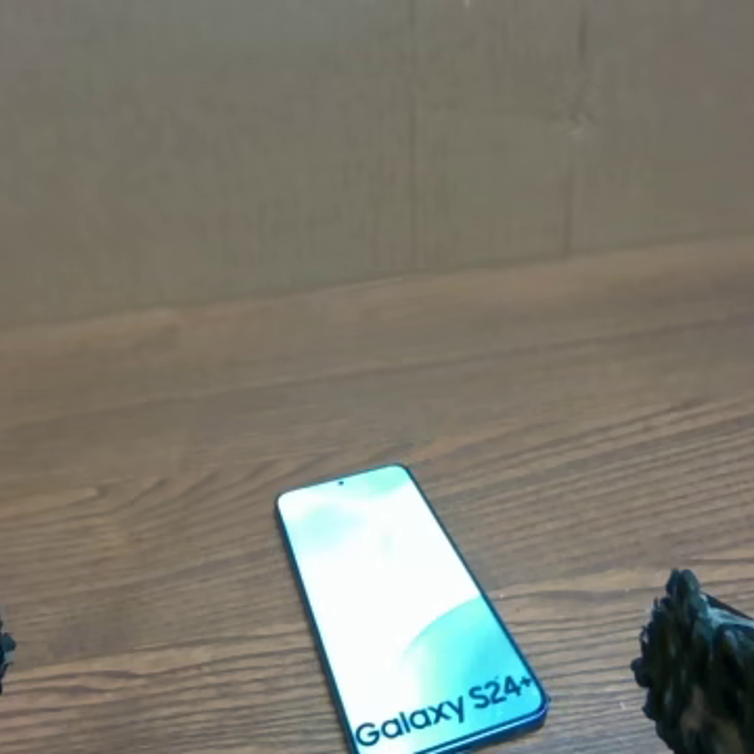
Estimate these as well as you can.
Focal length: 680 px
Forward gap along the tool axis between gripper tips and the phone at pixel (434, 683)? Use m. 0.110
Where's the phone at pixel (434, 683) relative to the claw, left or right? right
